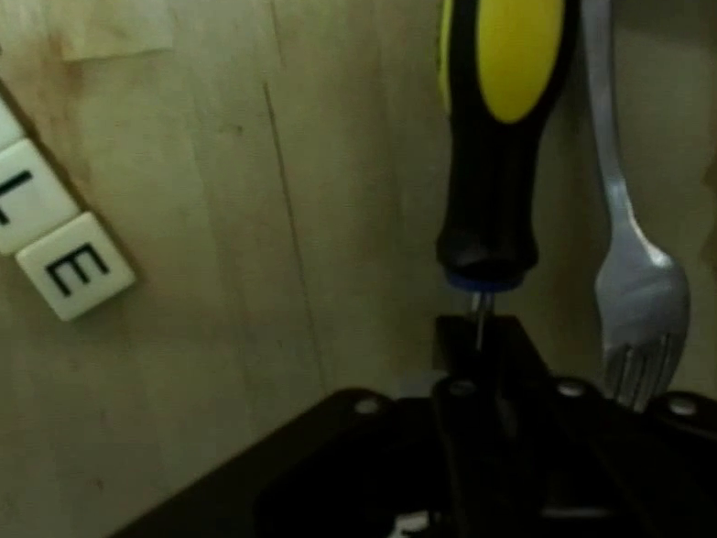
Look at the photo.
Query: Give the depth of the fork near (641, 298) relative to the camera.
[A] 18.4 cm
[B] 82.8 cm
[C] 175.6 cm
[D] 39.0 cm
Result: A
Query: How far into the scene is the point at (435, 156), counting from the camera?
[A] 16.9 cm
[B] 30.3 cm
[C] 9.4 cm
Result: A
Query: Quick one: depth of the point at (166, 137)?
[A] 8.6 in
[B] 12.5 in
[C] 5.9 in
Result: C
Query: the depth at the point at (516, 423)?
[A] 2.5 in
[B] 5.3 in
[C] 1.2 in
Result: B
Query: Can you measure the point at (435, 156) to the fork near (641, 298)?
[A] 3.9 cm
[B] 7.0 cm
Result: B
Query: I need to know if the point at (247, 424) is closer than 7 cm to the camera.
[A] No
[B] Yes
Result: A
